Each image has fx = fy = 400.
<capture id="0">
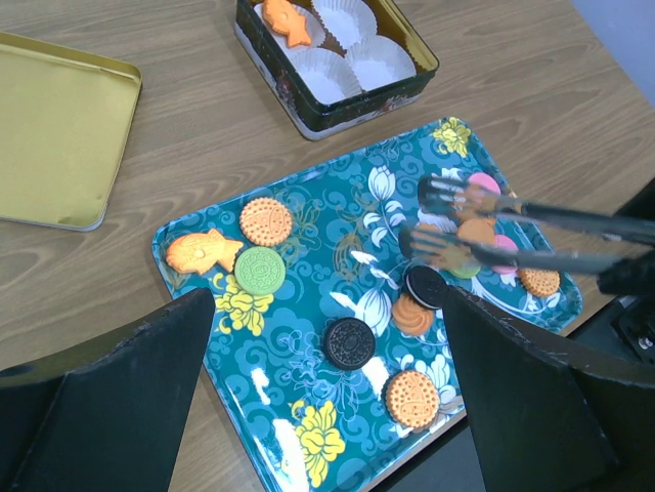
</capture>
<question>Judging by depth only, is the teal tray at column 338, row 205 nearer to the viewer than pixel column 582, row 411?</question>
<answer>No.</answer>
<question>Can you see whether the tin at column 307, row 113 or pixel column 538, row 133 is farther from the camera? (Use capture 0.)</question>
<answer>pixel column 538, row 133</answer>
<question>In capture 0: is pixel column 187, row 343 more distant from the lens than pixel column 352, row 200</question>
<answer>No.</answer>
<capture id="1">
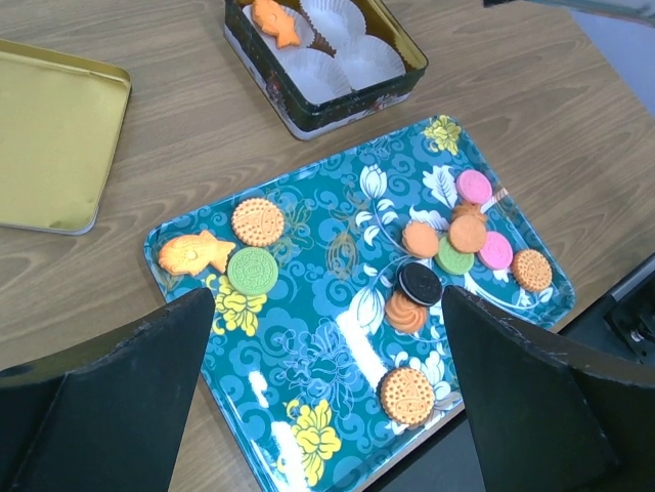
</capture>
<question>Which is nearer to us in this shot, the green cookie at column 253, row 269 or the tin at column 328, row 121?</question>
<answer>green cookie</answer>
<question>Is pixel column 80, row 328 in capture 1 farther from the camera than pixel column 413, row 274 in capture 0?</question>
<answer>No.</answer>
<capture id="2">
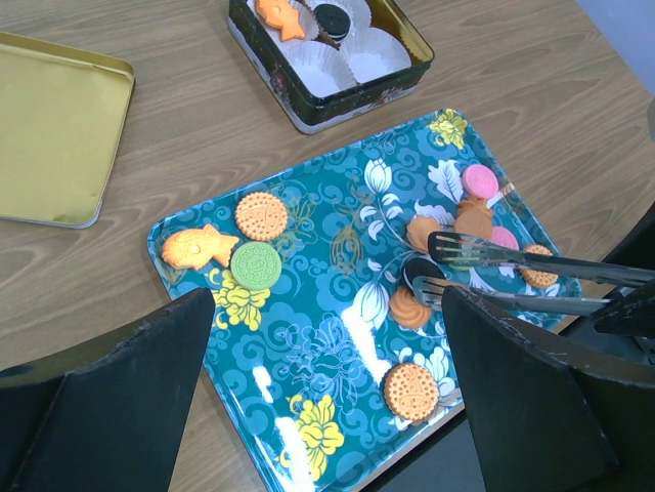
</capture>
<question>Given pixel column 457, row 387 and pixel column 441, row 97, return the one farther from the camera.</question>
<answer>pixel column 441, row 97</answer>
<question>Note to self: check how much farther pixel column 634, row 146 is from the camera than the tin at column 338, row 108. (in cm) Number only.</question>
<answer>16.1</answer>
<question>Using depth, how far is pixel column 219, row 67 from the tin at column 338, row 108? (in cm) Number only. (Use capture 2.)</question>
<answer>13.6</answer>
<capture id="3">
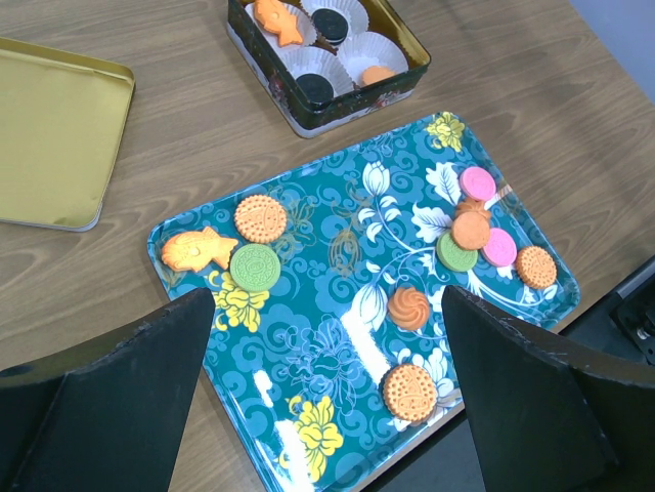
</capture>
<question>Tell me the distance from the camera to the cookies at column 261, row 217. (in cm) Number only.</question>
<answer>36.8</answer>
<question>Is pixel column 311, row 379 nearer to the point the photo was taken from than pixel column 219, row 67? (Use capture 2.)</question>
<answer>Yes.</answer>
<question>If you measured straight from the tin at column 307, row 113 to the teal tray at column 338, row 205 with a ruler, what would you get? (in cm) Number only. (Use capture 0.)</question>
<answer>9.4</answer>
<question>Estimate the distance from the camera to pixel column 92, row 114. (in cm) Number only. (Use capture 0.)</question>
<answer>36.5</answer>
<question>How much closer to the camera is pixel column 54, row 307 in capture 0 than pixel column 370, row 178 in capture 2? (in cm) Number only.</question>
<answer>11.2</answer>
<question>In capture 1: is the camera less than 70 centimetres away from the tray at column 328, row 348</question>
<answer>Yes.</answer>
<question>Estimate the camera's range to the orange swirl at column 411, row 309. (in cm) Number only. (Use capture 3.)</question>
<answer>37.3</answer>
